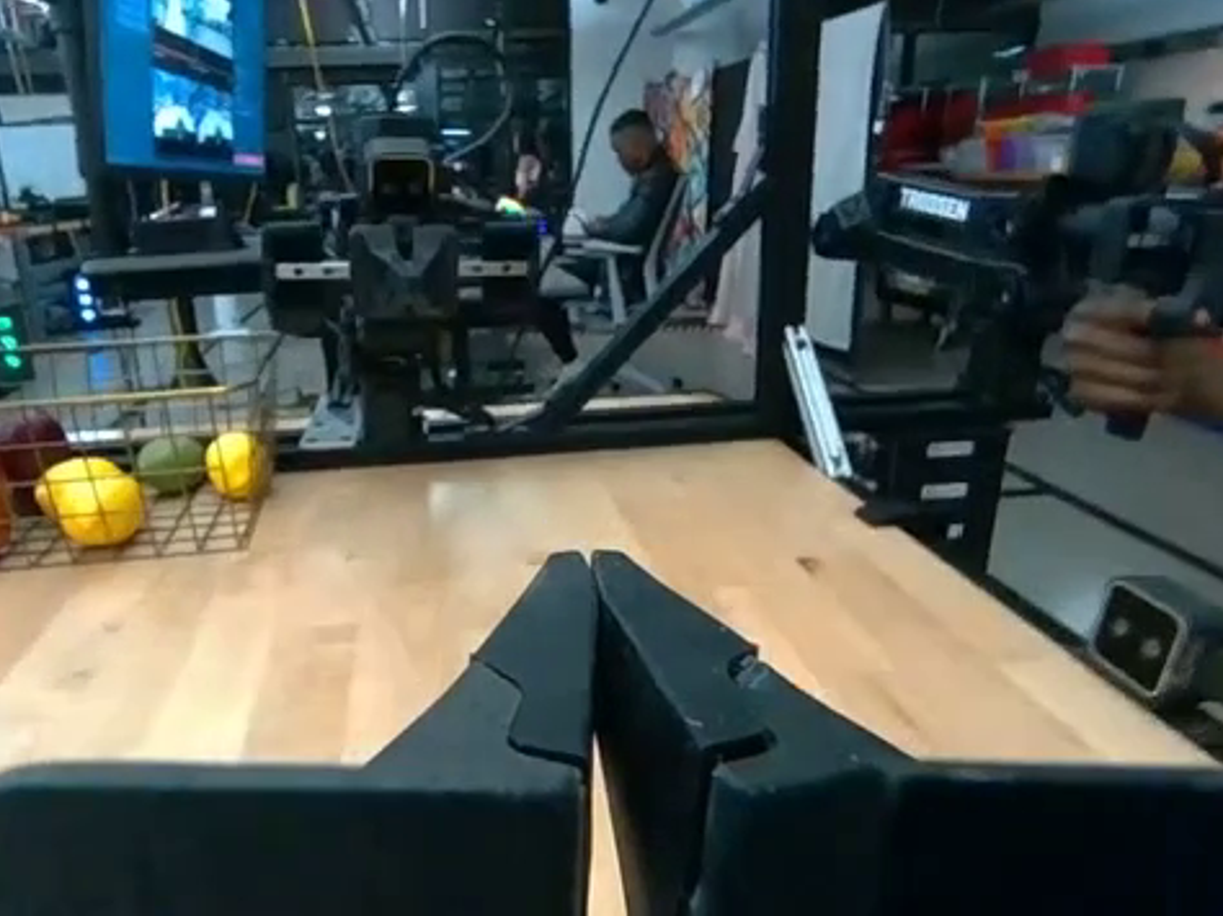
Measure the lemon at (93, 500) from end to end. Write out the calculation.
Real size ≈ 7.7 cm
Edges: (57, 464), (130, 537)
Size in pixels = sqrt((130 - 57)^2 + (537 - 464)^2) = 103 px
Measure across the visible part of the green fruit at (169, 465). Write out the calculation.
Real size ≈ 5.3 cm
Edges: (135, 465), (202, 465)
Size in pixels = 202 - 135 = 67 px
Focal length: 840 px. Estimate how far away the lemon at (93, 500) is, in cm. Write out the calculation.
Distance = focal length * real size / size in pixels = 840 * 7.7 / 103 = 62.8 cm
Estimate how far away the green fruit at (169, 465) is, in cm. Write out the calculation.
Distance = focal length * real size / size in pixels = 840 * 5.3 / 67 = 66.4 cm
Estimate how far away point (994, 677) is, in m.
0.415
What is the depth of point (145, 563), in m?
0.582
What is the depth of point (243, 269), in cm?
136.5
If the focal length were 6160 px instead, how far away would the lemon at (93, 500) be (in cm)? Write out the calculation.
Distance = focal length * real size / size in pixels = 6160 * 7.7 / 103 = 460.5 cm
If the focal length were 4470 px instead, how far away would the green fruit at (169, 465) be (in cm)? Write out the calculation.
Distance = focal length * real size / size in pixels = 4470 * 5.3 / 67 = 353.6 cm
